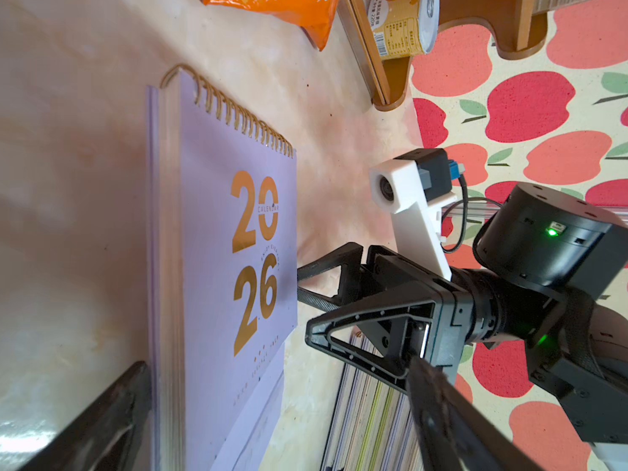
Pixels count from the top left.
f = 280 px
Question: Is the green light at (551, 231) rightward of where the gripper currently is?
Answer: Yes

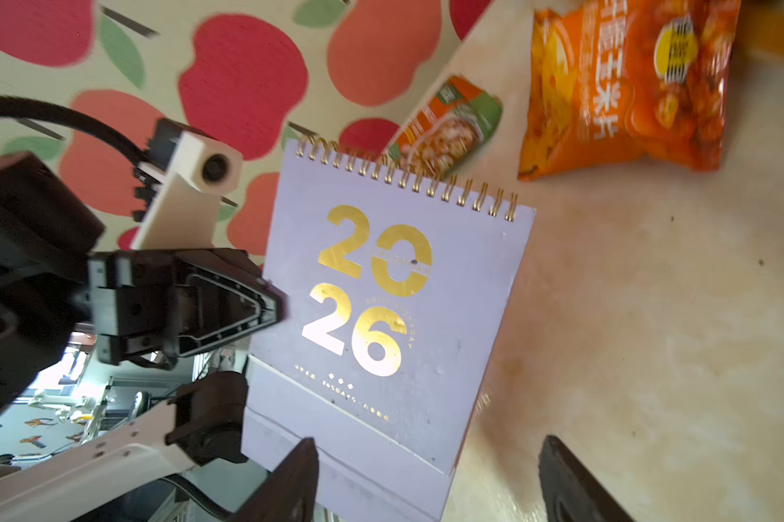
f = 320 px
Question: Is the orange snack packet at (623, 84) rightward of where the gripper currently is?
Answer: Yes

